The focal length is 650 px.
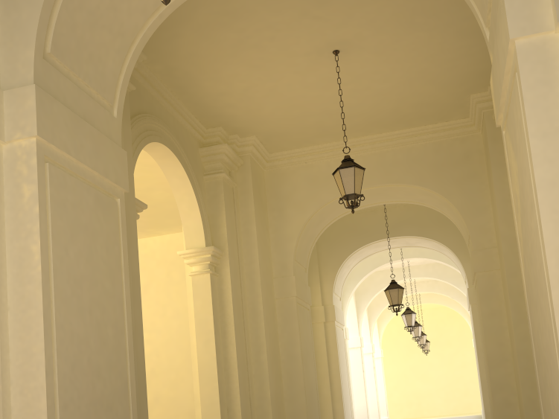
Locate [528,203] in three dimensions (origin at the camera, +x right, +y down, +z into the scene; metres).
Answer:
(1.77, -0.04, 4.64)

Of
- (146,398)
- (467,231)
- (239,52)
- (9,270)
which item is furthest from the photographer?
(467,231)

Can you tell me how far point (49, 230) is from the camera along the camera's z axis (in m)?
5.26

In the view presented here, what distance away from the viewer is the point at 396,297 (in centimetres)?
1538

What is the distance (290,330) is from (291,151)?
12.1 feet

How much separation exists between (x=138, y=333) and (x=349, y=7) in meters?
5.20

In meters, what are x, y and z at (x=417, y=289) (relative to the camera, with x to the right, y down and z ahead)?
(6.39, 3.64, 29.73)

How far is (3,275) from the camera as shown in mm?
5043

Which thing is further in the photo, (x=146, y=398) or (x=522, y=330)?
(x=522, y=330)

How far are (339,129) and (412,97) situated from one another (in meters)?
1.67

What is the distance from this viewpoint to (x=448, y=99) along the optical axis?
12.2 meters

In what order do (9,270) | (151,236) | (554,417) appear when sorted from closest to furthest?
(554,417) → (9,270) → (151,236)

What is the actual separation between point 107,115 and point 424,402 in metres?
34.2

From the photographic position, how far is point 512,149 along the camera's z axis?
5.20 m

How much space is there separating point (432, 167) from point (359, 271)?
10.1 metres

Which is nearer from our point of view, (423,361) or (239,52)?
(239,52)

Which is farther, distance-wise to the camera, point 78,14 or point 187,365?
point 187,365

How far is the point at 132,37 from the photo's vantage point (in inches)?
268

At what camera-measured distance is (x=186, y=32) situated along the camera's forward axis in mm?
9645

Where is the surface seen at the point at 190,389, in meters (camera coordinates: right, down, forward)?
(-2.53, 5.04, 17.92)

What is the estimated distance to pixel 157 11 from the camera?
6.92 m

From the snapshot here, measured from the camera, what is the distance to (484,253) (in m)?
12.4

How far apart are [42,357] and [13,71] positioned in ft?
7.60
